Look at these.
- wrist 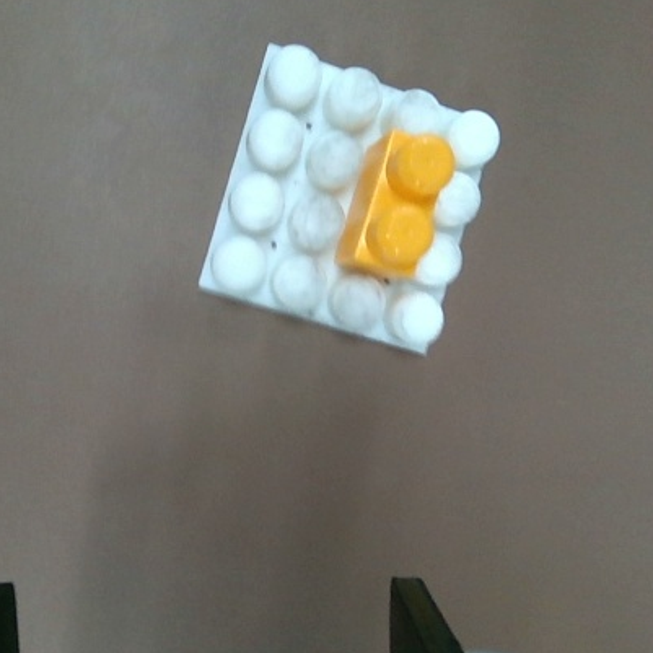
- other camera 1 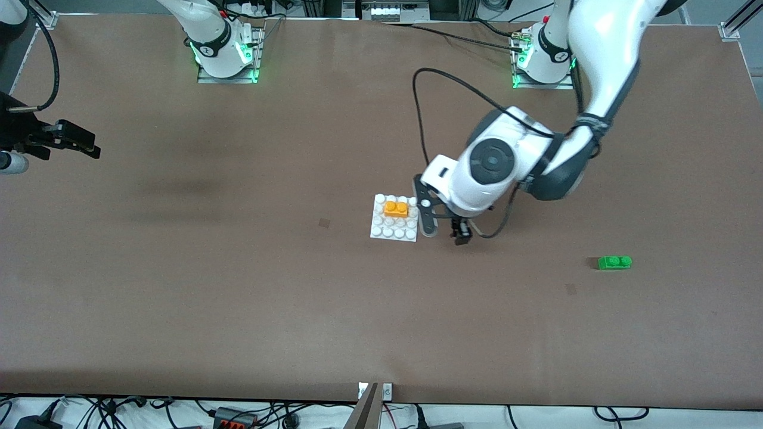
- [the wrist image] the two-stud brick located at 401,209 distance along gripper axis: 5.0 inches.
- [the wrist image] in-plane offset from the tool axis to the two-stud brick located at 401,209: 3.1 inches to the right; 4.6 inches up.
